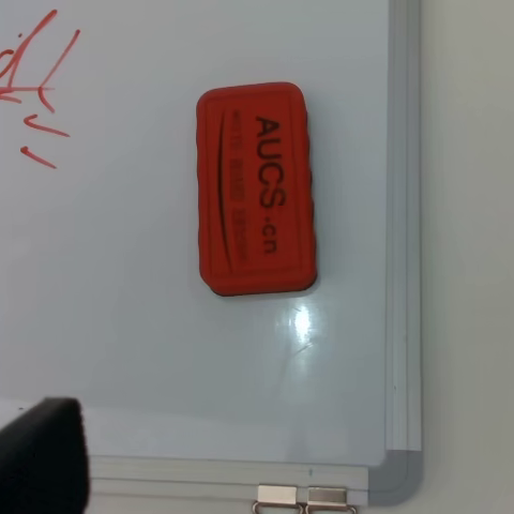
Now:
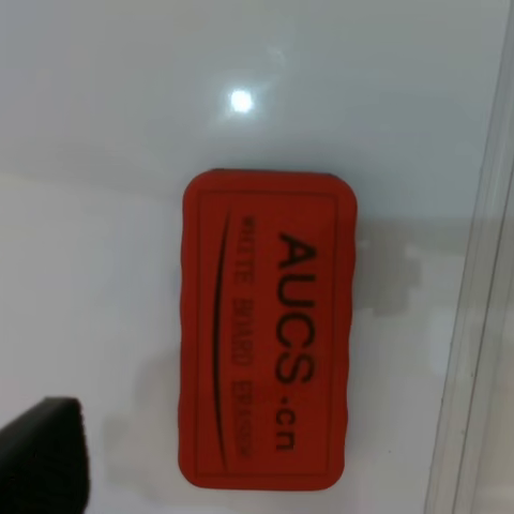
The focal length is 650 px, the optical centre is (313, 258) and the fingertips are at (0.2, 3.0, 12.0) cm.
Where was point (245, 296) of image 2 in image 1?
[237, 156]
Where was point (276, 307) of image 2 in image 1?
[257, 161]
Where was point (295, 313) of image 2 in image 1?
[269, 163]
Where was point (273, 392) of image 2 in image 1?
[259, 214]
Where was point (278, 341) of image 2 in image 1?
[260, 181]
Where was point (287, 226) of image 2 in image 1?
[260, 112]
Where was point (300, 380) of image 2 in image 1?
[277, 205]
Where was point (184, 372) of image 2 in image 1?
[200, 209]
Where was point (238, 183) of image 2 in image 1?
[228, 92]
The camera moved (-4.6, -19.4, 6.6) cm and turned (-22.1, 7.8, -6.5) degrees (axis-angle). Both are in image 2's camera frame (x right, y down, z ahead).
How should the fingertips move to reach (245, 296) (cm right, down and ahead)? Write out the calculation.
Match in image 1: (237, 156)
Lens distortion: small
Without the rotation = (237, 156) rotated by (22.1, -7.8, 6.5) degrees = (155, -156)
Disparity in y = -156 - 296 = -452 px
Pixels from centre = -156 - 258 = -414 px
Depth = (focal length * move down - pixels from centre * move ahead) / disparity = (650 * (-19.4) - (-414) * 6.6) / (-452) = (-12610 - (-2732.4)) / (-452) = -9877.6 / (-452) = 21.9 cm
Right of the camera = (x - centre x) * depth / focal length = (245 - 313) * 21.9 / 650 = -2.3 cm
Down from the camera = (y - centre y) * depth / focal length = (296 - 258) * 21.9 / 650 = 1.3 cm
Offset = (right, down, depth) - fingertips = (-2.3, 1.3, 21.9) - (0.2, 3.0, 12.0) = (-2.5, -1.7, 9.9) cm
Between the fingers? no
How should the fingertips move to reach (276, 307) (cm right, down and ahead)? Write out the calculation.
Match in image 1: (257, 161)
Lens distortion: small
Without the rotation = (257, 161) rotated by (22.1, -7.8, 6.5) degrees = (179, -145)
Disparity in y = -145 - 307 = -452 px
Pixels from centre = -145 - 258 = -403 px
Depth = (focal length * move down - pixels from centre * move ahead) / disparity = (650 * (-19.4) - (-403) * 6.6) / (-452) = (-12610 - (-2659.8)) / (-452) = -9950.2 / (-452) = 22.0 cm
Right of the camera = (x - centre x) * depth / focal length = (276 - 313) * 22.0 / 650 = -1.3 cm
Down from the camera = (y - centre y) * depth / focal length = (307 - 258) * 22.0 / 650 = 1.7 cm
Offset = (right, down, depth) - fingertips = (-1.3, 1.7, 22.0) - (0.2, 3.0, 12.0) = (-1.5, -1.3, 10.0) cm
Between the fingers? no
